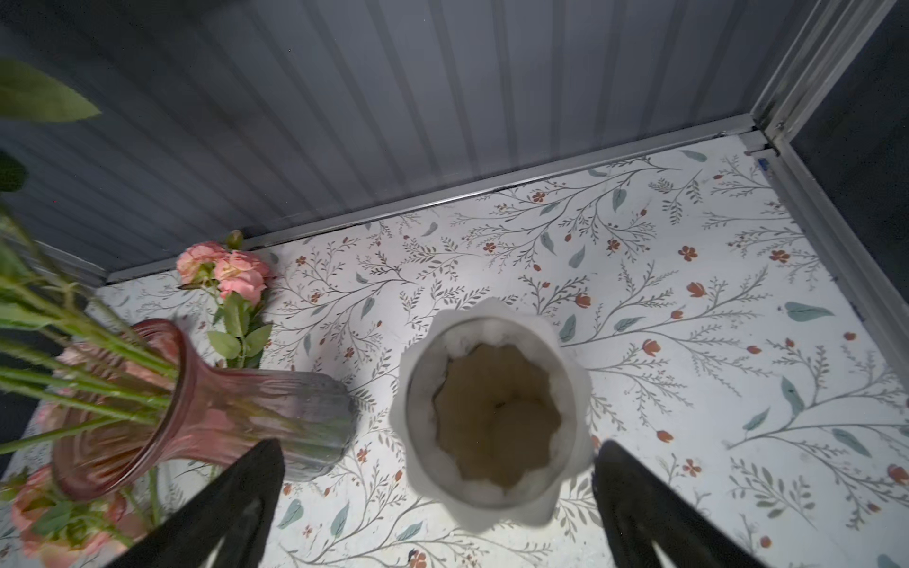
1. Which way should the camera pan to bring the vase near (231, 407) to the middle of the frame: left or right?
left
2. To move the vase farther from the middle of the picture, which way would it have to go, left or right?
left
